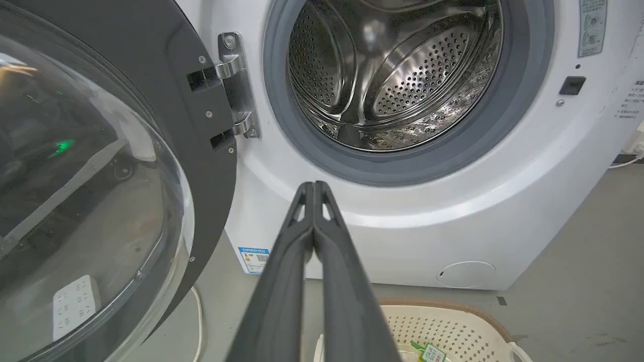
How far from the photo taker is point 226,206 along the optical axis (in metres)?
0.34

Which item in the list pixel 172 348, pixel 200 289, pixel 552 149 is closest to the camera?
pixel 552 149

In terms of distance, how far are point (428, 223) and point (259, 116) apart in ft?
1.08

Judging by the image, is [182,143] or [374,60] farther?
[374,60]

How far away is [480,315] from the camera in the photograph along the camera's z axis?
0.39 metres

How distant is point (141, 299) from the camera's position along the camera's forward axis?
0.24 meters

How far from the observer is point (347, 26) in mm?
595

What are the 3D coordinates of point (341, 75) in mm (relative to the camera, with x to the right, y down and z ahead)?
(67, -272, 669)

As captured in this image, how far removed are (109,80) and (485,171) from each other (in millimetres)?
464

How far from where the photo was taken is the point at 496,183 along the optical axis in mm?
372

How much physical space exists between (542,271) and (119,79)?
2.900 ft

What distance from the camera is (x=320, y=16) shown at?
0.59 meters

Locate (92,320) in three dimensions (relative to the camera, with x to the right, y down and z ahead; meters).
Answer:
(-0.242, 0.157, 0.253)

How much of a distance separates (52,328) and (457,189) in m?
0.54

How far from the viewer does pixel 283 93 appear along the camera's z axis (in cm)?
32.8

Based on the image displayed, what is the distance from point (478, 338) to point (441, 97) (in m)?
0.53

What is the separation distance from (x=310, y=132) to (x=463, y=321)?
0.41 metres

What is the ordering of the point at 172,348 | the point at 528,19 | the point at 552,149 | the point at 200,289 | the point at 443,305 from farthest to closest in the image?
the point at 200,289
the point at 172,348
the point at 443,305
the point at 552,149
the point at 528,19

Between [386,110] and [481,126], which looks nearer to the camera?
[481,126]

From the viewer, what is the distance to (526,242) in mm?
421

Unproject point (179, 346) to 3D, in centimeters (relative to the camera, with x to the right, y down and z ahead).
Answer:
(-29.6, 37.2, 51.7)

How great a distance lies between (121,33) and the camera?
19.3cm

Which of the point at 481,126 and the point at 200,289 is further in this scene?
the point at 200,289
